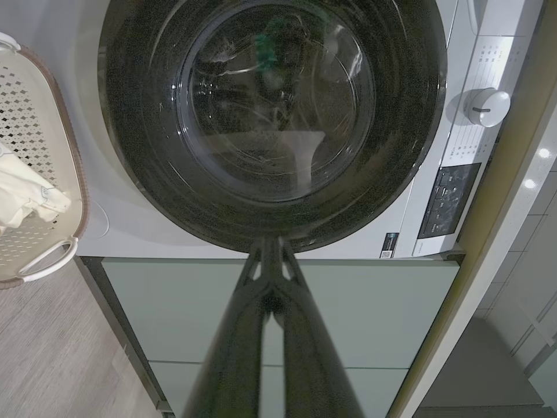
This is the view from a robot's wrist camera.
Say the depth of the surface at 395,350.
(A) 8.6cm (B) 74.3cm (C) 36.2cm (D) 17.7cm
B
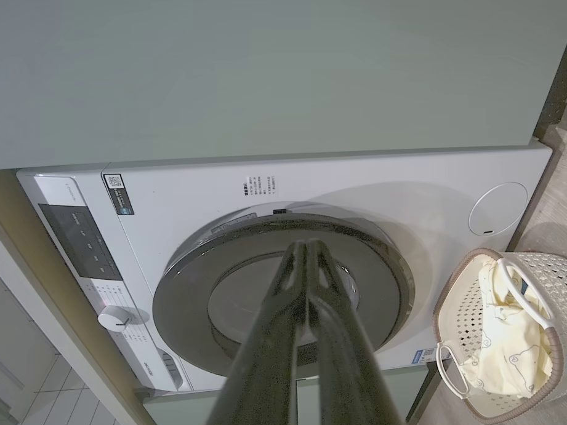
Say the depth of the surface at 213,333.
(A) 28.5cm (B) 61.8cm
B
